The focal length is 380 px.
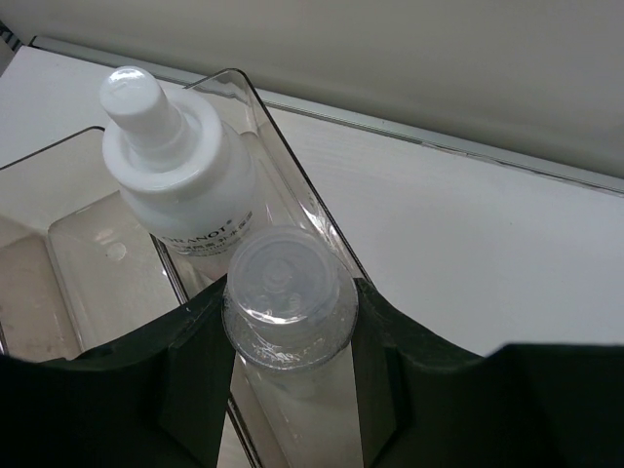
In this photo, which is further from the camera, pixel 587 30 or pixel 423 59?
pixel 423 59

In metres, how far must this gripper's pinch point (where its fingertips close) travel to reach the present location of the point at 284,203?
0.10

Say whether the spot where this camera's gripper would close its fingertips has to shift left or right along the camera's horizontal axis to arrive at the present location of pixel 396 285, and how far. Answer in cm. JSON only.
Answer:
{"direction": "right", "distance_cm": 5.8}

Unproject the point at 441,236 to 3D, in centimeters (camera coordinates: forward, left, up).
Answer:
(23.7, -8.3, 0.2)

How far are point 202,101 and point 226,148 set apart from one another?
0.048 feet

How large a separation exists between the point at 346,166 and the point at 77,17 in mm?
237

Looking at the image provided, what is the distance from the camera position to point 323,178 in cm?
25.3

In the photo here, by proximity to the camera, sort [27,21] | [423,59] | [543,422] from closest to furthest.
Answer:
[543,422] < [423,59] < [27,21]

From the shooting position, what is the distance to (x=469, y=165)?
25.1 cm

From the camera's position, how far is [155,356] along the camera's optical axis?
7.2cm

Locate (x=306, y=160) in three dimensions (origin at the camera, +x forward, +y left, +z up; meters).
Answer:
(0.257, 0.001, 0.054)

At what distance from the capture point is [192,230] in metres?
0.12

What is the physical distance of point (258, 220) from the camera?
14.1 centimetres

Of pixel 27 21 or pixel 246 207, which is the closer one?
pixel 246 207

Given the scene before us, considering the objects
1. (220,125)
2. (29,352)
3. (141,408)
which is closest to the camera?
(141,408)

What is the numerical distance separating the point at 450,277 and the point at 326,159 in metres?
0.11

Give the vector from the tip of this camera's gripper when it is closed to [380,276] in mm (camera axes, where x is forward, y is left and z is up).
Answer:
(81, -49, -5)

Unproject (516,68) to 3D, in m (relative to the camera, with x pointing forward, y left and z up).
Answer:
(0.210, -0.116, 0.095)

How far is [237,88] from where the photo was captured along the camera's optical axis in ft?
0.71

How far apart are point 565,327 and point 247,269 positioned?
198 millimetres

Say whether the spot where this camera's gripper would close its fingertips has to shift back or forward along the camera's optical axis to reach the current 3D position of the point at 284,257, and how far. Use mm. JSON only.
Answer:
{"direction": "back", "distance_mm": 31}

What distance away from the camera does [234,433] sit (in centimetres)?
20.4

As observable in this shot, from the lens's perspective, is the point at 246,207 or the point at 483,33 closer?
the point at 246,207

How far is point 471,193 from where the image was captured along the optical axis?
0.24 metres

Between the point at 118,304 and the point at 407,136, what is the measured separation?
21.6 centimetres

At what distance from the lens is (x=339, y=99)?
278 mm

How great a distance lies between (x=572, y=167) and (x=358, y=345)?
0.735 feet
